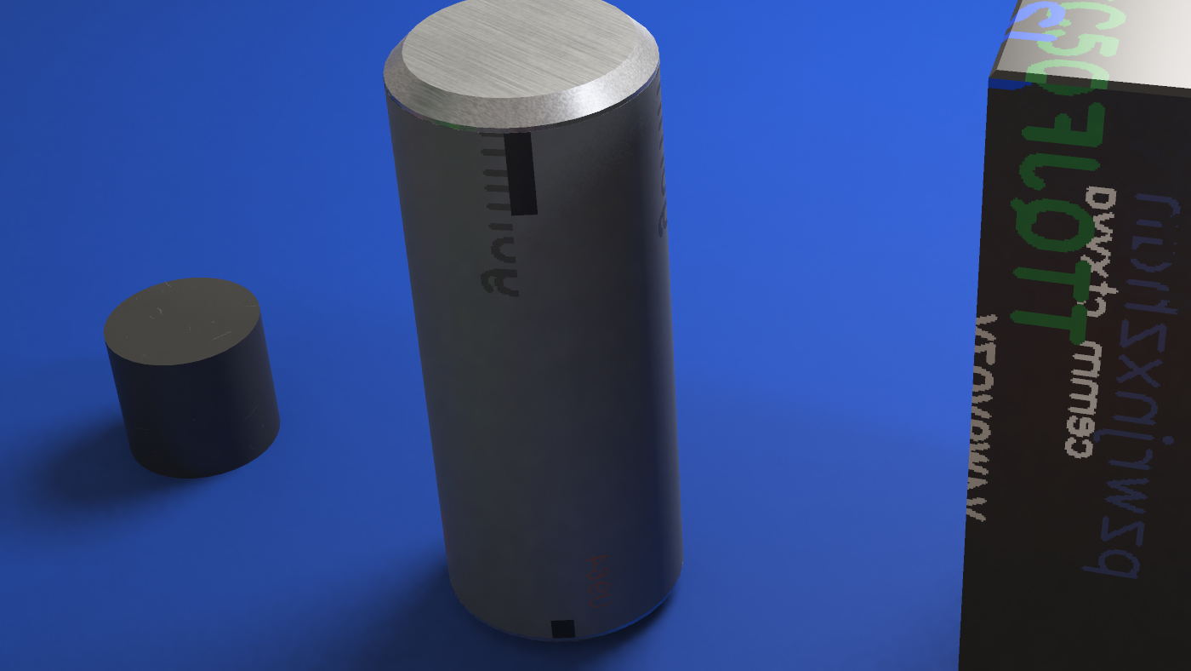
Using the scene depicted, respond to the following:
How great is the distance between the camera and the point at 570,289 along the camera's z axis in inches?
15.86

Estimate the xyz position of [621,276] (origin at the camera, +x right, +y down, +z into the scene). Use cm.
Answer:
(0.5, -1.1, 40.8)

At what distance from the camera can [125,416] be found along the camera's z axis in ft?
1.690

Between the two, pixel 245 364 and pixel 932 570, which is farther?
pixel 245 364

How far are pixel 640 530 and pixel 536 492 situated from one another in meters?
0.027

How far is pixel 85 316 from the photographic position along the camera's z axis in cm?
57.8

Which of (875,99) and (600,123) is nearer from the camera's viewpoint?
(600,123)

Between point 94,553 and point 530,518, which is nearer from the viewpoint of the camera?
point 530,518

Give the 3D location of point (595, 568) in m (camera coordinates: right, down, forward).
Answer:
(0.000, 0.049, 0.443)

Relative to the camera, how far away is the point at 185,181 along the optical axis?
0.635m

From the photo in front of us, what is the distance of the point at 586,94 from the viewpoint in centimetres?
38.5

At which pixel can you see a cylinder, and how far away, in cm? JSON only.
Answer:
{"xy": [193, 376], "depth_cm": 49.8}

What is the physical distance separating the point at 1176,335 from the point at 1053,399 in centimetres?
1.9

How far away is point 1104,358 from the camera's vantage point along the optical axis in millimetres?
271

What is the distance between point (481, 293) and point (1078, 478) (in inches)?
5.97

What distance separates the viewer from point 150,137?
660 mm

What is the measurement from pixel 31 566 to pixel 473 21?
6.98 inches

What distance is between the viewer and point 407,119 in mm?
392
